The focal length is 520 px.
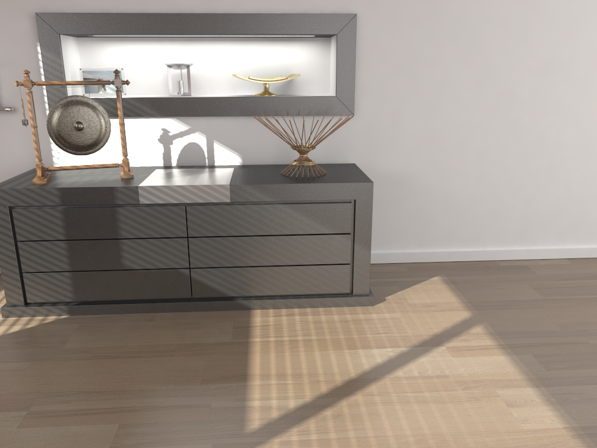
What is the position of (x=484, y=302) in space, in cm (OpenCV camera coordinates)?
(91, 38, 254)

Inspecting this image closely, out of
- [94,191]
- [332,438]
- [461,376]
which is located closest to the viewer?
[332,438]

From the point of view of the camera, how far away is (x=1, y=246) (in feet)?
7.60

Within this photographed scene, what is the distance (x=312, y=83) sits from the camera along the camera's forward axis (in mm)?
2990

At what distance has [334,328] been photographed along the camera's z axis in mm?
2282

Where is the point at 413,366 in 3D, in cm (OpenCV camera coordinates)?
(44, 55, 199)

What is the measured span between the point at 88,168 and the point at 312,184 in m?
1.08

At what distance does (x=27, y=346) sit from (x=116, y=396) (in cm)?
60

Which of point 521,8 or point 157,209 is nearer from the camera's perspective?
point 157,209

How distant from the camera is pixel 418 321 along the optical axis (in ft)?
7.71

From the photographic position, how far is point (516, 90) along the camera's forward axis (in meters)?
2.83

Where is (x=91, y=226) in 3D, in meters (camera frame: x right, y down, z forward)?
(-0.93, 0.01, 2.32)

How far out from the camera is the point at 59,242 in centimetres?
233

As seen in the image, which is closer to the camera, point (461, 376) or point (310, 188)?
point (461, 376)

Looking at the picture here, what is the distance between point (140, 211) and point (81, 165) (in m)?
0.41

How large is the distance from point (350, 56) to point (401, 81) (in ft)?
1.02

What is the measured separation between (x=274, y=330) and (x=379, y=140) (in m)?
1.23

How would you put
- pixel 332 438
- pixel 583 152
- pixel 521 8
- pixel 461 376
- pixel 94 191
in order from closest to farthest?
1. pixel 332 438
2. pixel 461 376
3. pixel 94 191
4. pixel 521 8
5. pixel 583 152

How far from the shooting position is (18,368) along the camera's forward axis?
1.99 metres

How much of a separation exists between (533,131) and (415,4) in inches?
38.1

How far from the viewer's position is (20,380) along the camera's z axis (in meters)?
1.91

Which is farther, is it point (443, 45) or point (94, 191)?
point (443, 45)

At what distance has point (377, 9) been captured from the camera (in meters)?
2.66
